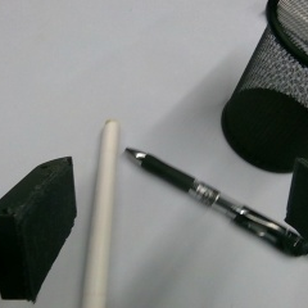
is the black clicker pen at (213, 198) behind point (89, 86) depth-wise No.
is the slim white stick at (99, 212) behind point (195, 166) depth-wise No.
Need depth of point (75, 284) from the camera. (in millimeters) Depth: 164mm.
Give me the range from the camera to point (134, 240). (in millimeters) About 179mm from the camera.
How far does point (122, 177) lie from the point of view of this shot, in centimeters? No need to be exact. Roughly 20cm.
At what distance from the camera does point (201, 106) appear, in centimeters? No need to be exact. Maybe 24cm.
